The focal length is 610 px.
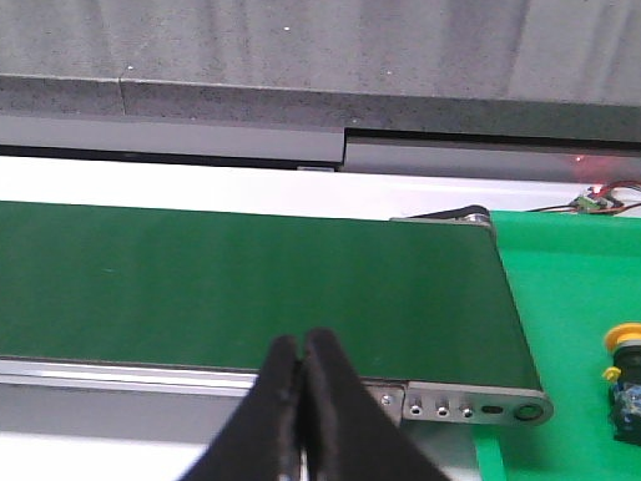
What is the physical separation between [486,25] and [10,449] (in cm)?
64.9

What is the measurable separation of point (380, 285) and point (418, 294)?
25mm

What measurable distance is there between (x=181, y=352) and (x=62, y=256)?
0.421 ft

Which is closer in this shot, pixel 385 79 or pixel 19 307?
pixel 19 307

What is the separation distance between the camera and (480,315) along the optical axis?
0.393 m

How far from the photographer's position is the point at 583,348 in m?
0.464

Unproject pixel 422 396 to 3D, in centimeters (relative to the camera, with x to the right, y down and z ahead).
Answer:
(5.8, 8.9, 35.3)

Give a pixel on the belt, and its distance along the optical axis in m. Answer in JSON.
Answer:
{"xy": [190, 282], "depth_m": 0.413}

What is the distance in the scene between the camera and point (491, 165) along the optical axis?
0.637 metres

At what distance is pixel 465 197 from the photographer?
2.017ft

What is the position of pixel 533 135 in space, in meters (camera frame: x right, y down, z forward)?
(0.206, -0.103, 0.597)

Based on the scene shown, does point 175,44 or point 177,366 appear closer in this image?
point 177,366

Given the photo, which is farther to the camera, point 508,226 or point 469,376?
point 508,226

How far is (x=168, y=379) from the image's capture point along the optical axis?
1.204 ft

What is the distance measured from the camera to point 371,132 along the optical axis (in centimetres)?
62.3

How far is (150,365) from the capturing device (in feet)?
1.185

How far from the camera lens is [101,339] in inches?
14.71

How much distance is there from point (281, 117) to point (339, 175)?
0.089 meters

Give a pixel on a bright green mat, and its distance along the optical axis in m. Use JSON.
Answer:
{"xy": [575, 300], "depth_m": 0.502}
